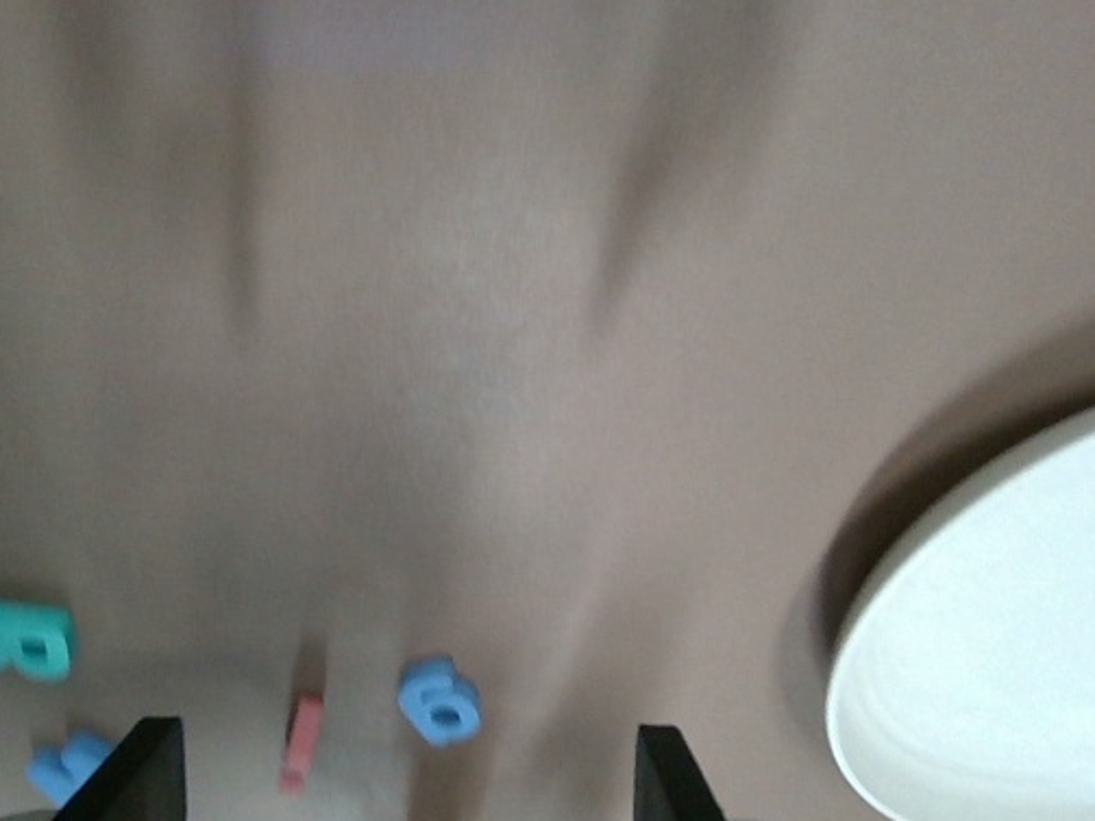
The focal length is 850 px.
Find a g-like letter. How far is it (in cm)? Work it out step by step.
Pixel: (438, 697)
Edges: (413, 724), (467, 678)
Size in pixels = sqrt((467 - 413)^2 + (724 - 678)^2) = 71 px
Real size ≈ 2.6 cm
Distance = focal length * real size / size in pixels = 850 * 2.6 / 71 = 31.1 cm
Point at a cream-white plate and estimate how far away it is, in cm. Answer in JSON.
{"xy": [1013, 665], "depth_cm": 27.0}
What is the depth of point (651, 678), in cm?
28.9
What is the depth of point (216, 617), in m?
0.278
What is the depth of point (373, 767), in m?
0.323
